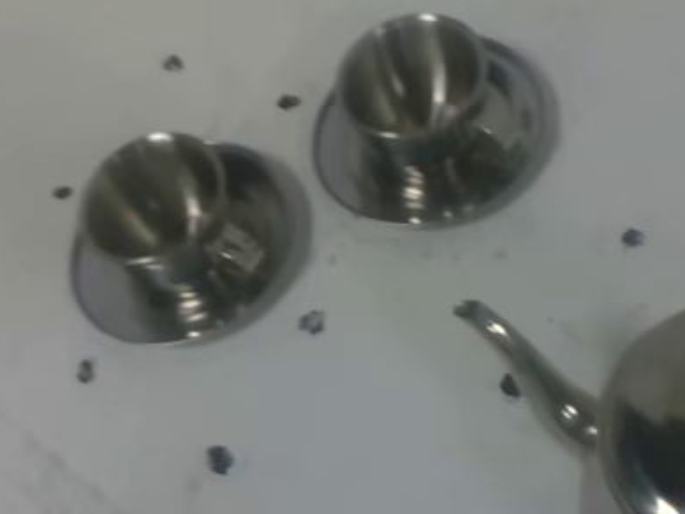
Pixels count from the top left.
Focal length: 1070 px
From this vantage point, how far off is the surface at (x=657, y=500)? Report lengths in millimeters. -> 246 millimeters
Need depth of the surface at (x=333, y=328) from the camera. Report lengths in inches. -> 16 inches
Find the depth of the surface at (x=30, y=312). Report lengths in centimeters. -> 45 centimeters
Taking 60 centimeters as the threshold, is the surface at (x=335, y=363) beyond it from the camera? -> no
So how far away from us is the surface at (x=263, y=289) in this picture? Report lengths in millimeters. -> 410 millimeters
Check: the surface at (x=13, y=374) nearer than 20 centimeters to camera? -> no
